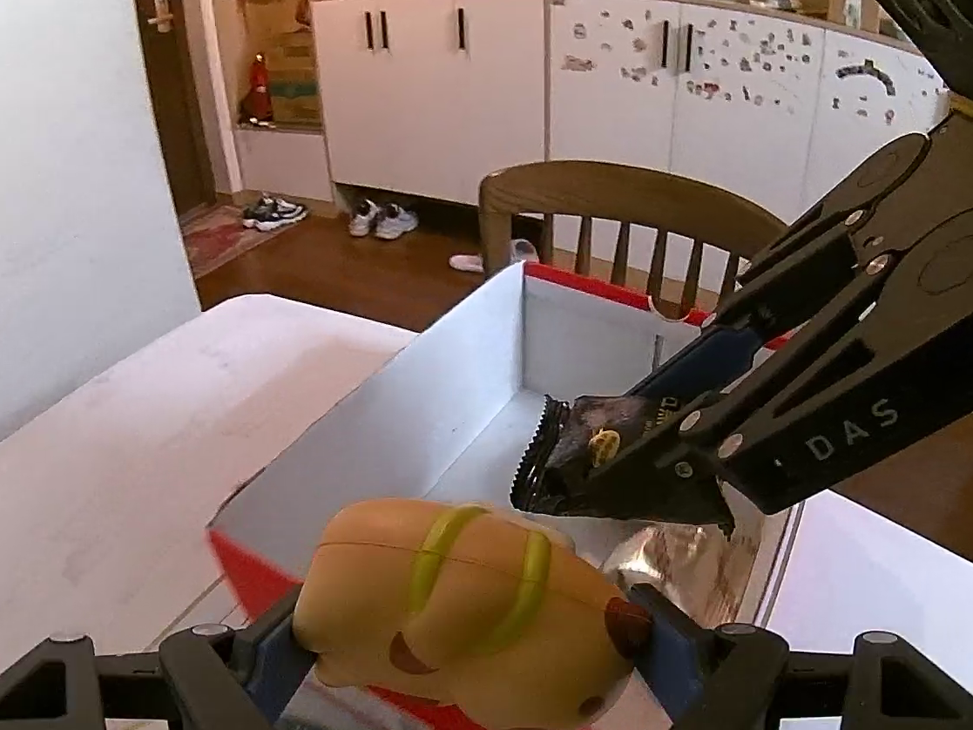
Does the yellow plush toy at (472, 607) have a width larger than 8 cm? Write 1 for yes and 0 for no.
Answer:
0
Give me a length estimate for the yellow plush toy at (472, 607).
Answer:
around 6.7 cm
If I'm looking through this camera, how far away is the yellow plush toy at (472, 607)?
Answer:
Depth: 11.8 cm.
